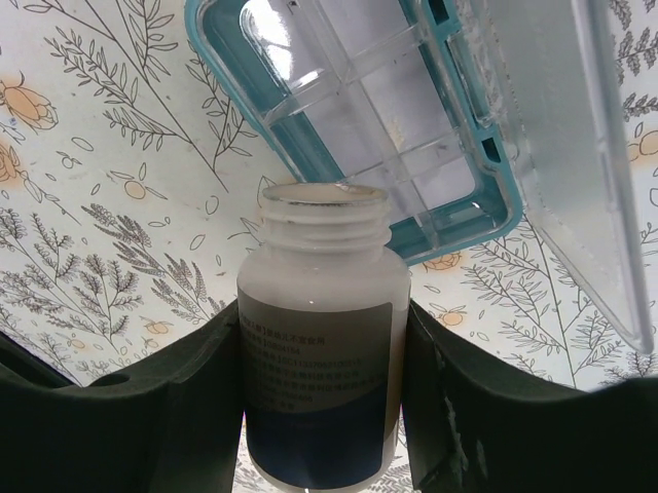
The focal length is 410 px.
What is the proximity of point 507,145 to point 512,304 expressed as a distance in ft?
0.287

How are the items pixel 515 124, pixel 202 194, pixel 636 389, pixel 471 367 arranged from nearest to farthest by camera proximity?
pixel 636 389 → pixel 471 367 → pixel 515 124 → pixel 202 194

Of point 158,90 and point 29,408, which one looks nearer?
point 29,408

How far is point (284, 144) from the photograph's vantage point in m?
0.133

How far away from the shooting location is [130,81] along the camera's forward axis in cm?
14.0

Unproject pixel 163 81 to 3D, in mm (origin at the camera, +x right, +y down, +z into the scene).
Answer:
(-57, -59, 139)

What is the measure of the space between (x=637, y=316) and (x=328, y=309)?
0.217 ft

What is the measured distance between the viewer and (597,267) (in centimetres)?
9.5

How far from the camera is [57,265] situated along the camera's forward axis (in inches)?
8.31

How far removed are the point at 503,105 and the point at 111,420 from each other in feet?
0.441

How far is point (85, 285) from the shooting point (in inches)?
8.61

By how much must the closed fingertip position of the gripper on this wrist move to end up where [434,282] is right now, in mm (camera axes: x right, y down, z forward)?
(50, -4, 40)

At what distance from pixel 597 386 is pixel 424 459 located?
0.599 feet

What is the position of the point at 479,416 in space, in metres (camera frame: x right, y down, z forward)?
(0.024, 0.026, 0.064)

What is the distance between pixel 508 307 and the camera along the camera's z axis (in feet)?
0.634

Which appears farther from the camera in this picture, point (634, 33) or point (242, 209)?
point (242, 209)

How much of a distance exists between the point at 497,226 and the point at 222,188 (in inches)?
4.22

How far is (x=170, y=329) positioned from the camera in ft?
0.781

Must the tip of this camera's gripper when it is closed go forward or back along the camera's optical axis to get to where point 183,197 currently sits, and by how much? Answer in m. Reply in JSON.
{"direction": "forward", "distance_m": 0.023}

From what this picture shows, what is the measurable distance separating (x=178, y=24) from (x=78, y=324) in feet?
0.649

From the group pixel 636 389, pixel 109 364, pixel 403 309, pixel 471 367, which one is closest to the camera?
pixel 636 389

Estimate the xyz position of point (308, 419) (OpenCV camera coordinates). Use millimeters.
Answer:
(-5, 44, 106)

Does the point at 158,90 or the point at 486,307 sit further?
the point at 486,307

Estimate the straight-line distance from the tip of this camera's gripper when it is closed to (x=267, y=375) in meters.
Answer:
0.047

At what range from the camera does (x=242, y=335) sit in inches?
4.49

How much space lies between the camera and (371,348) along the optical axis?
0.104 m

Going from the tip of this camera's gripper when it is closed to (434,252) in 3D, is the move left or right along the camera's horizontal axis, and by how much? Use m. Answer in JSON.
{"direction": "right", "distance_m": 0.041}
